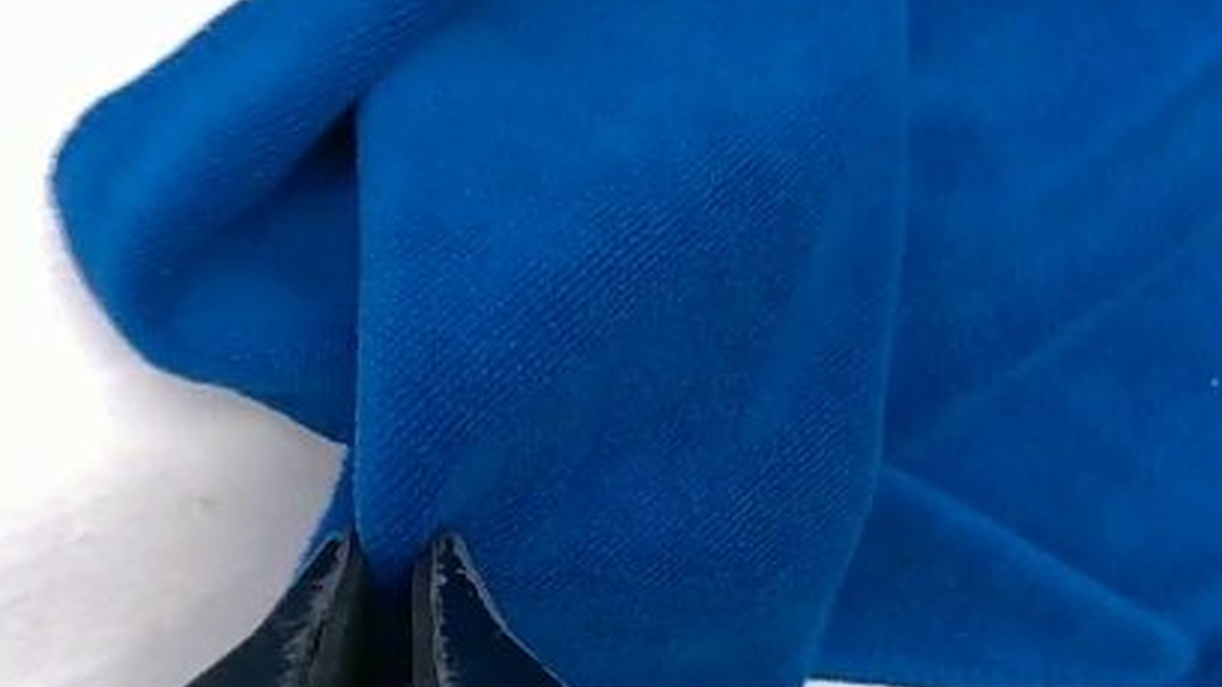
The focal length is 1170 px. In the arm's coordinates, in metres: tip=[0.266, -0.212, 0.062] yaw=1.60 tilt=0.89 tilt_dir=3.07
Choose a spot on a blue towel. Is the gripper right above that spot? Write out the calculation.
Blue towel: pixel (811, 201)
Spot straight below the gripper: (394, 547)
Error right in the image ≈ 0.069 m
Error up in the image ≈ 0.051 m
Image right, in the arm's axes = (cos(yaw), sin(yaw)) = (cos(1.60), sin(1.60)) = (-0.029, 1.000)
Image up, in the arm's axes = (-sin(yaw), cos(yaw)) = (-1.000, -0.029)
Move = error right · image right + error up · image up = 0.069 · (-0.029, 1.000) + 0.051 · (-1.000, -0.029) = (-0.053, 0.068) m
Goal = tip + move = (0.266, -0.212) + (-0.053, 0.068) = (0.213, -0.144) m
Distance to move = √((-0.053)² + 0.068²) = 0.086 m
Lined up (within 0.02 m)? 0.086 ≥ 0.02, so no
